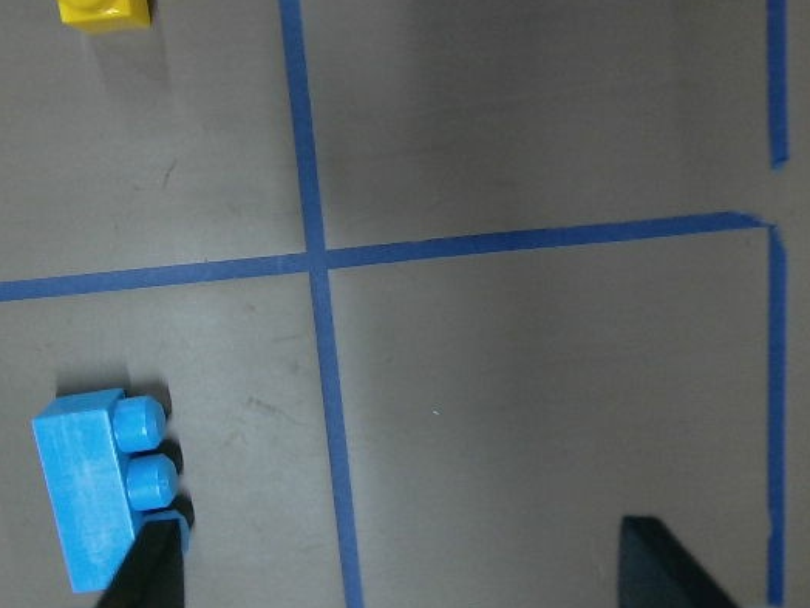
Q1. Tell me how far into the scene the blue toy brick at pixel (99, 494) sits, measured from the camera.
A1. I'd say 355 millimetres.

